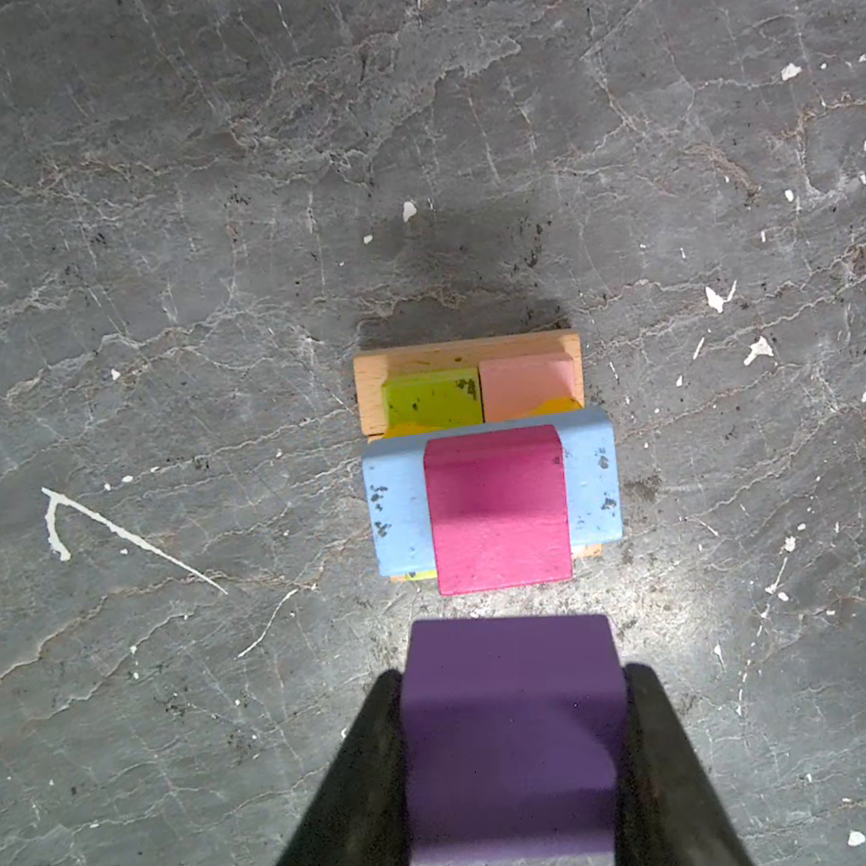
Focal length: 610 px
If a cord tied at the lens exactly reached the pink block located at <497, 479>, would it be too short for the purple block located at <515, 689>? Format: JSON
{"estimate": "no"}

Reading the photo row by row from the bottom, which of the purple block located at <515, 689> or the pink block located at <497, 479> would you reach first? Format: JSON
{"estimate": "the purple block"}

